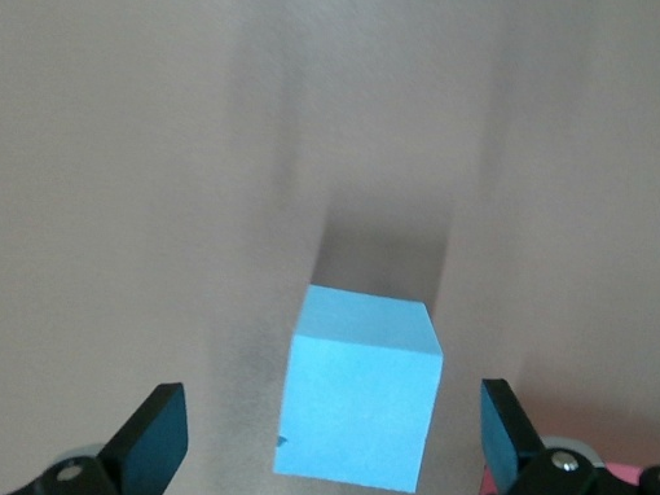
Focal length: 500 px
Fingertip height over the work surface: 8.8 cm.
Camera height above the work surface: 23.9 cm.
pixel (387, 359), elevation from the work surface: 5.6 cm.
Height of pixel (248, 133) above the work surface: 0.0 cm.
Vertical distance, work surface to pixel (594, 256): 0.0 cm.
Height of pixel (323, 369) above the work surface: 5.6 cm.
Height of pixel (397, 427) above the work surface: 5.6 cm.
